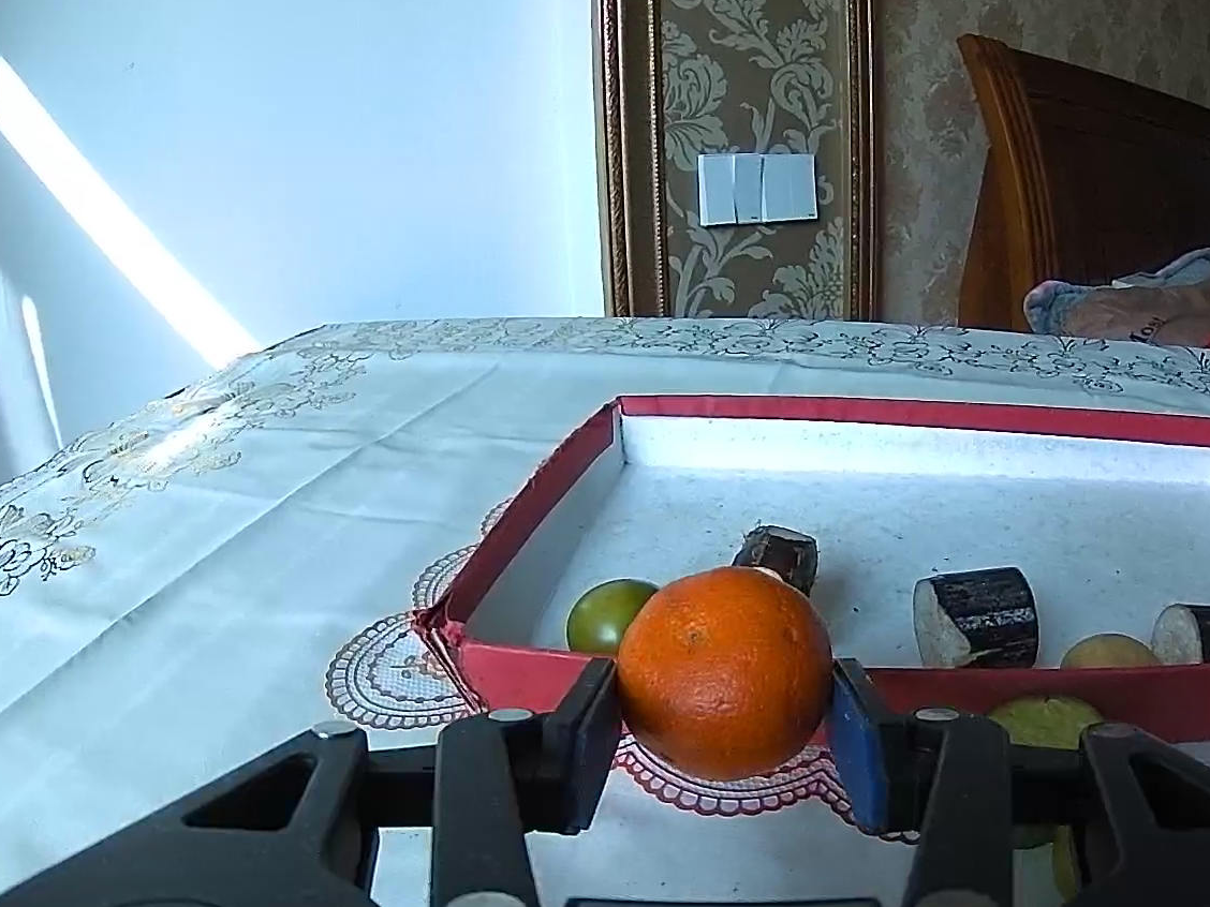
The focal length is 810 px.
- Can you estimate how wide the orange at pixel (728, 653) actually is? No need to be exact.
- approx. 0.04 m
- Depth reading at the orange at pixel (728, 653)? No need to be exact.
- approx. 0.14 m
